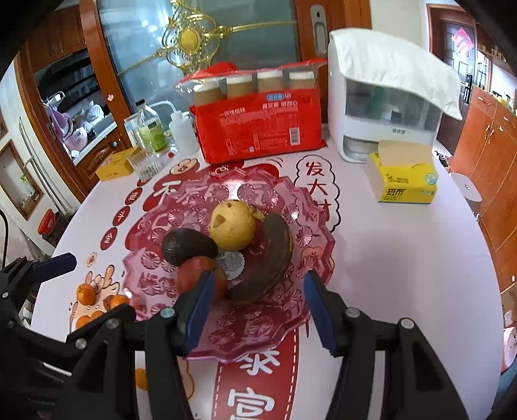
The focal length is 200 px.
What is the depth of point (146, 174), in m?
0.47
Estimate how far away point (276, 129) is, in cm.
39.2
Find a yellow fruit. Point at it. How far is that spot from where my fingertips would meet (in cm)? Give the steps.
Where the fingertips would meet: at (260, 276), depth ≈ 12.9 cm
Yellow fruit: at (232, 223), depth ≈ 25.3 cm
Forward = object depth − fingertip depth = 25.3 − 12.9 = 12.4 cm
Right of the fingertips ≈ -3.6 cm
Down from the fingertips ≈ -3.5 cm
Total distance = √(forward² + right² + down²) = √(12.4² + (-3.6)² + (-3.5)²) = 13.4 cm
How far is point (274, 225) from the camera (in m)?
0.26
